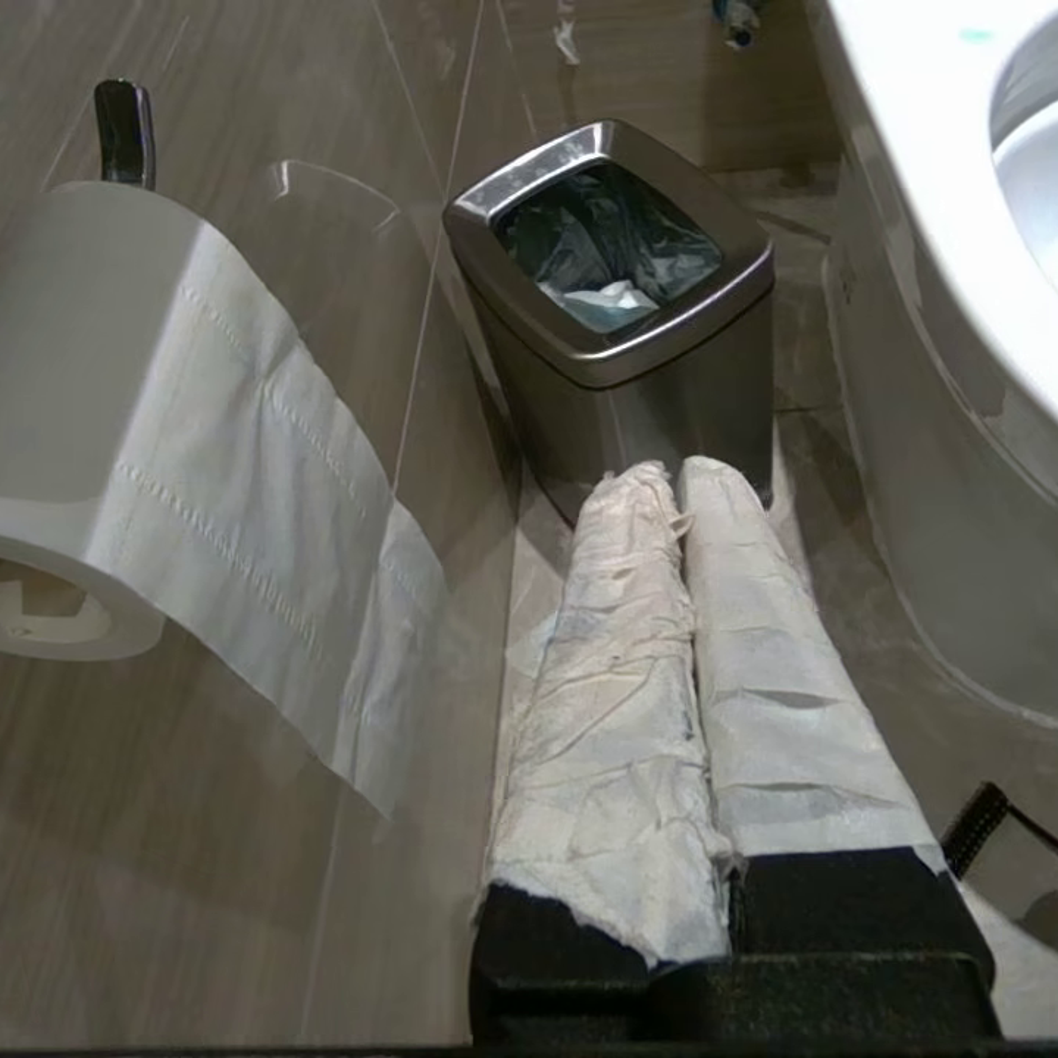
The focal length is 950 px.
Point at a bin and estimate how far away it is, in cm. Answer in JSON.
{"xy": [614, 254], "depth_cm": 80.9}
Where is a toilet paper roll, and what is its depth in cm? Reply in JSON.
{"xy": [138, 453], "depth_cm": 21.4}
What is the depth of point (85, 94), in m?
0.330
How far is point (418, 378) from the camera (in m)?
0.675
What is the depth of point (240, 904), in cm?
41.5
